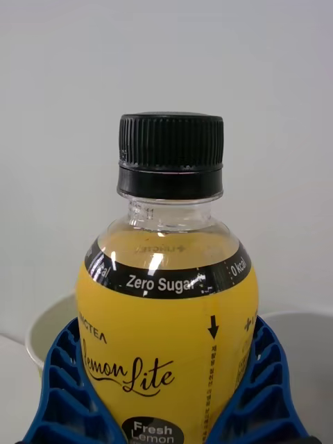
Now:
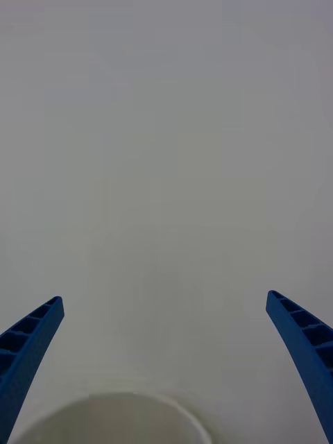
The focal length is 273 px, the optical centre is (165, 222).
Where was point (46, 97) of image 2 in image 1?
[56, 51]
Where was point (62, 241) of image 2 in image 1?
[73, 168]
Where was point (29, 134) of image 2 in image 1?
[43, 83]
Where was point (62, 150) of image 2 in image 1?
[72, 96]
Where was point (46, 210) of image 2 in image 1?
[60, 145]
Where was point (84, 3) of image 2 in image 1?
out of view
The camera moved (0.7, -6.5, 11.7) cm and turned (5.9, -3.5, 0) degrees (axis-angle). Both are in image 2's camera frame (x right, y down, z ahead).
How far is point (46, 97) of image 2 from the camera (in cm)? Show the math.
Same point in image 1: (56, 51)
Lens distortion: small
With the camera's turn undone = (56, 51) rotated by (-5.9, 3.5, 0) degrees = (80, 91)
Disparity in x = 80 - 46 = 34 px
Pixels from centre = 80 - 165 = -85 px
Depth = (focal length * move right - pixels from centre * move ahead) / disparity = (273 * 0.7 - (-85) * 11.7) / 34 = (191.1 - (-994.5)) / 34 = 1185.6 / 34 = 34.9 cm
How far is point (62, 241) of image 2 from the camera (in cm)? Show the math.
Same point in image 1: (73, 168)
Lens distortion: small
With the camera's turn undone = (73, 168) rotated by (-5.9, 3.5, 0) degrees = (92, 197)
Disparity in y = 197 - 241 = -44 px
Pixels from centre = 197 - 222 = -25 px
Depth = (focal length * move down - pixels from centre * move ahead) / disparity = (273 * (-6.5) - (-25) * 11.7) / (-44) = (-1774.5 - (-292.5)) / (-44) = -1482 / (-44) = 33.7 cm
